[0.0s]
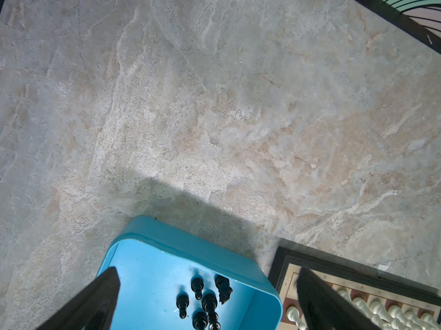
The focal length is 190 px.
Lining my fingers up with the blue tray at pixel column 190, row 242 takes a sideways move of 0.7 inches to the left.
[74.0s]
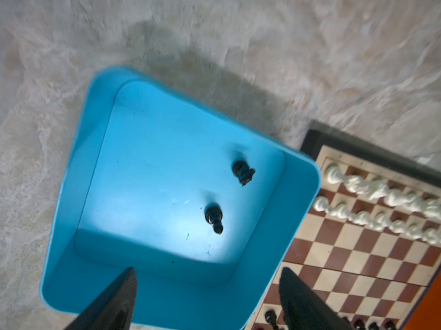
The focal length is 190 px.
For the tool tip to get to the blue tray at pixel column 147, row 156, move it 2.2 inches to the left, 0.6 inches up and 4.3 inches forward.
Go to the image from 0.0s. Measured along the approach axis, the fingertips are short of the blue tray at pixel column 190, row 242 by 3.5 inches.
